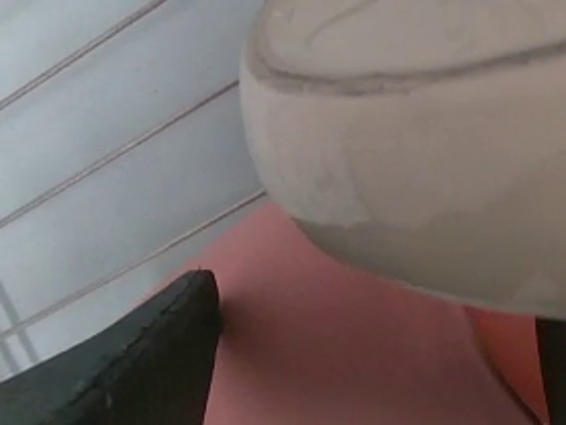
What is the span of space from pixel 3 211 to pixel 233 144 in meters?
0.084

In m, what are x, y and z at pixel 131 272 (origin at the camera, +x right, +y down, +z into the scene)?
(-0.047, 0.019, 0.261)

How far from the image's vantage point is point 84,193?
10.38 inches

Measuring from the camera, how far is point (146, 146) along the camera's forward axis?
0.837 feet

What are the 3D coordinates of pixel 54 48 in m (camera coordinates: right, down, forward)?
(-0.072, -0.052, 0.262)

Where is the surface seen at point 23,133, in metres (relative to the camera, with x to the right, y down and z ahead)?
(-0.083, -0.026, 0.269)

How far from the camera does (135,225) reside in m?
0.259

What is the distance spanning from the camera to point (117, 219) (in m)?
0.261

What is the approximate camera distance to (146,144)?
25.5 centimetres

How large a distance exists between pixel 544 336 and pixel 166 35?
15.8cm

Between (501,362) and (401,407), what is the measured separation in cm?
2.0

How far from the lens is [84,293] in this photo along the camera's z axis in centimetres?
26.6

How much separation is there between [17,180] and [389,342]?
0.169 m

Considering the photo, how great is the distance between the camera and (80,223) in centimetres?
26.5

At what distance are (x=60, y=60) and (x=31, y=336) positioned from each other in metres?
0.091

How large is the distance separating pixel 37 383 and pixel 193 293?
0.041 meters

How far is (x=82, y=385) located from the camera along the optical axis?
96 mm

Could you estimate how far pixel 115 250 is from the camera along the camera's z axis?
0.860 feet
